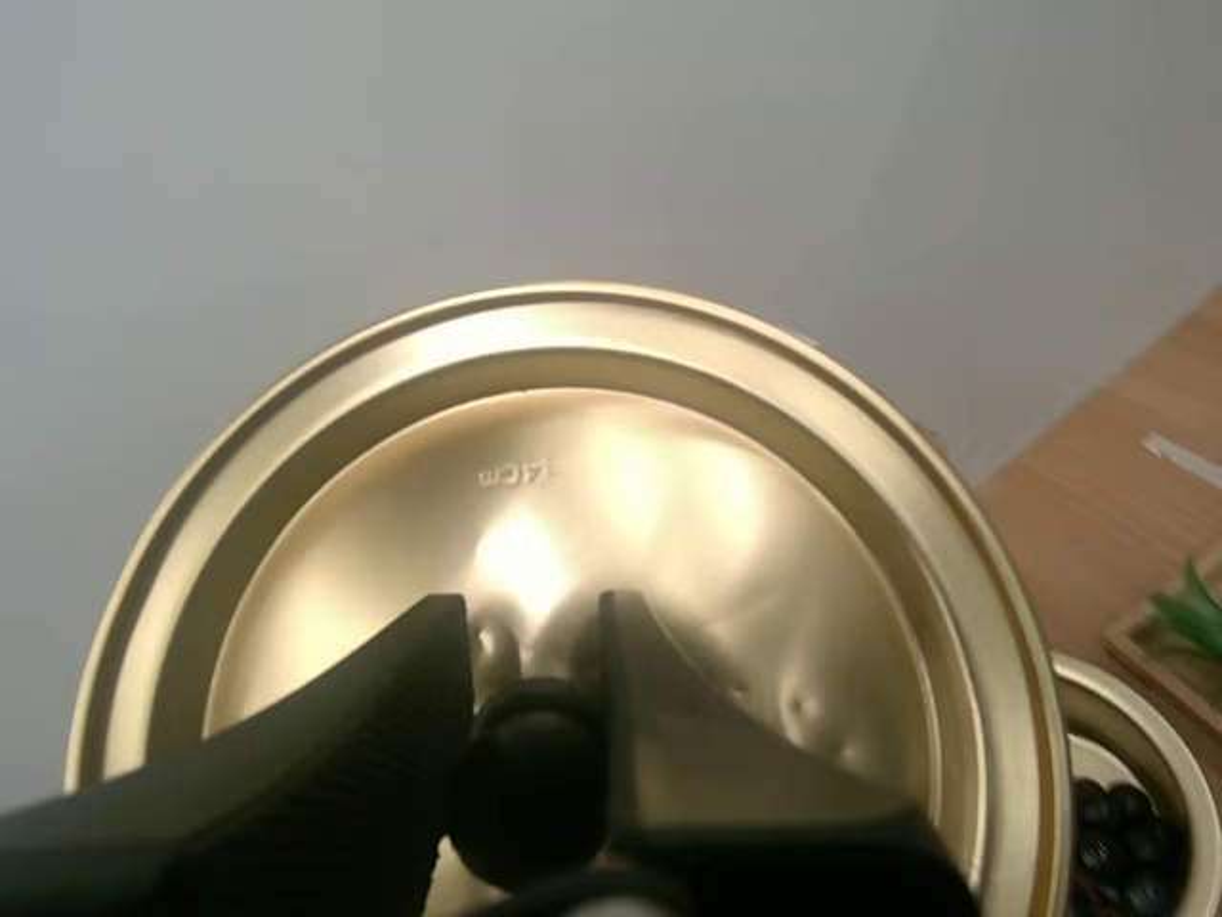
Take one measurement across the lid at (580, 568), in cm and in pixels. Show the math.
Physical size ≈ 15.5 cm
Edge pixels: (159, 510), (1037, 631)
Size in pixels = sqrt((1037 - 159)^2 + (631 - 510)^2) = 886 px
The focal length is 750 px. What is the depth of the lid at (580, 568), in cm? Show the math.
Depth = focal length * physical size / size in pixels = 750 * 15.5 / 886 = 13.1 cm
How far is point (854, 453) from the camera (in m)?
0.133
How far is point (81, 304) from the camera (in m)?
0.290
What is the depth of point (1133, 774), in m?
0.364
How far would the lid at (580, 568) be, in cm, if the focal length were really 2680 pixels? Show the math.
Depth = focal length * physical size / size in pixels = 2680 * 15.5 / 886 = 46.9 cm
